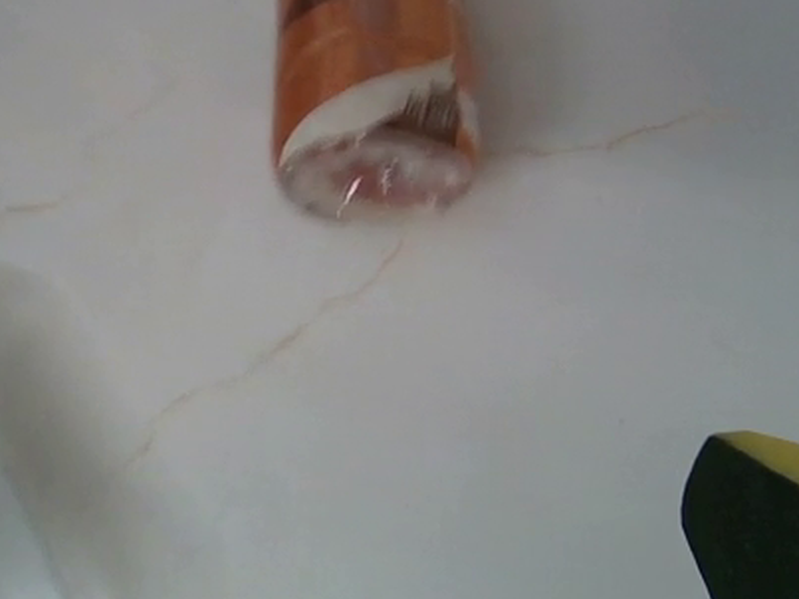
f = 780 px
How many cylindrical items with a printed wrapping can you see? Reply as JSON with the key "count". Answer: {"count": 1}
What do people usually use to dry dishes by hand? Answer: A tea towel
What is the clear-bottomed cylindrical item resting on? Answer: It is resting on a pale surface with thin vein-like lines.
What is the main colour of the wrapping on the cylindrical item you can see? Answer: The wrapping is mostly orange-brown.
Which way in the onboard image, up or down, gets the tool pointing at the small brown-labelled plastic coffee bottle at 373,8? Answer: up
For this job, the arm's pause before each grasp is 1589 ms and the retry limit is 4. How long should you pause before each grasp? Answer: You should pause for 1589 ms before each grasp.
